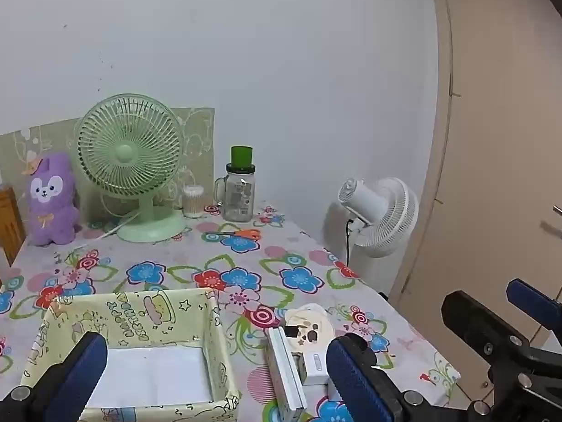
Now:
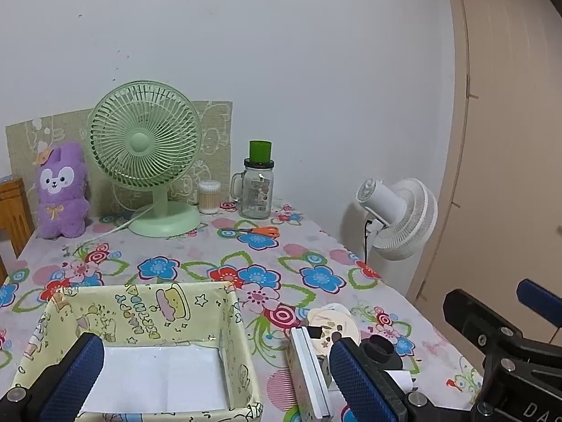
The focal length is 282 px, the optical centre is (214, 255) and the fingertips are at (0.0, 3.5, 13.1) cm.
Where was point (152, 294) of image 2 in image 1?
[140, 301]
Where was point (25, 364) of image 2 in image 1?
[30, 369]
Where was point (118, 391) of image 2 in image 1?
[113, 389]
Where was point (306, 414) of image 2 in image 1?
[283, 406]
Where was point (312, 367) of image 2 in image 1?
[288, 363]
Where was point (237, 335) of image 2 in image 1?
[216, 336]
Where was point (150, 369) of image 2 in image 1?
[141, 368]
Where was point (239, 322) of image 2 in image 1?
[218, 325]
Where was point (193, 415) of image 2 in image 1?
[178, 407]
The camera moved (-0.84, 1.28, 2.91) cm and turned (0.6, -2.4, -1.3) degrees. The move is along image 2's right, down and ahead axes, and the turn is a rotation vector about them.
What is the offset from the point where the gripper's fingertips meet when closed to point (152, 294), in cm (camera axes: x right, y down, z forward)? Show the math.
In image 1: (140, 301)
Lens distortion: small
With the camera's turn undone = (140, 301) rotated by (-0.6, 2.4, 1.3) degrees = (151, 302)
Disparity in y = 302 - 294 = 8 px, too small to triangulate
Depth by eye: about 29.2 cm
Right of the camera = (x - centre x) * depth / focal length = (152 - 214) * 29.2 / 282 = -6.4 cm
Down from the camera = (y - centre y) * depth / focal length = (294 - 255) * 29.2 / 282 = 4.0 cm
From the fingertips = (right, down, depth) - fingertips = (-6.4, 4.0, 29.2) - (0.0, 3.5, 13.1) = (-6.4, 0.5, 16.1) cm
Between the fingers? no
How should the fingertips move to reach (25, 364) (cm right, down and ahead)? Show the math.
In image 1: (30, 369)
Lens distortion: too large to triangulate
Depth by eye: about 18.6 cm
Right of the camera: about -15.9 cm
Down from the camera: about 9.2 cm
From the fingertips = (right, down, depth) - fingertips = (-15.9, 9.2, 18.6) - (0.0, 3.5, 13.1) = (-15.9, 5.7, 5.5) cm
Between the fingers? no
